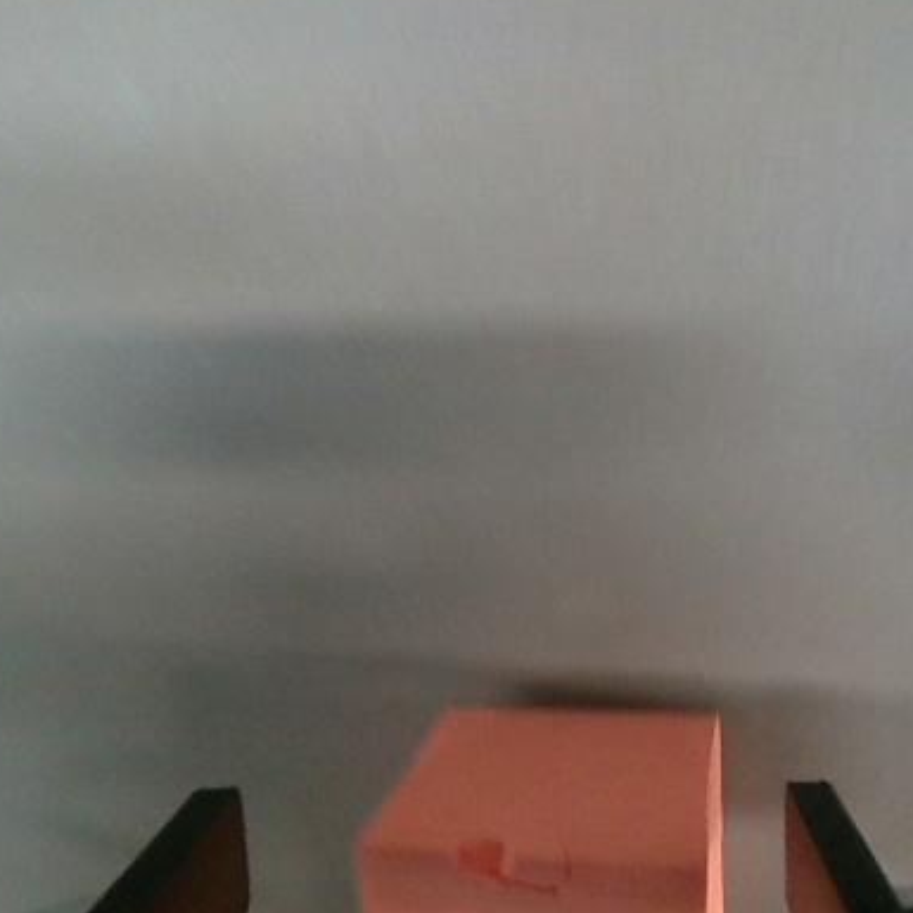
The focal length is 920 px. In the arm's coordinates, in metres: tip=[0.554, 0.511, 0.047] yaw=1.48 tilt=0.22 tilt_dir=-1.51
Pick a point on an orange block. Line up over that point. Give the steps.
Orange block: pixel (544, 876)
Where the gripper would land: (517, 800)
Error right in the picture ≈ 0.010 m
Error up in the picture ≈ -0.001 m
Picture right, in the arm's axes = (cos(yaw), sin(yaw)) = (cos(1.48), sin(1.48)) = (0.091, 0.996)
Picture up, in the arm's axes = (-sin(yaw), cos(yaw)) = (-0.996, 0.091)
Move = error right × picture right + error up × picture up = 0.010 × (0.091, 0.996) + (-0.001) × (-0.996, 0.091) = (0.002, 0.010) m
Target = tip + move = (0.554, 0.511) + (0.002, 0.010) = (0.556, 0.521) m
Length of the move = √(0.002² + 0.010²) = 0.010 m
Already lined up (within 0.02 m)? 0.010 < 0.02, so yes
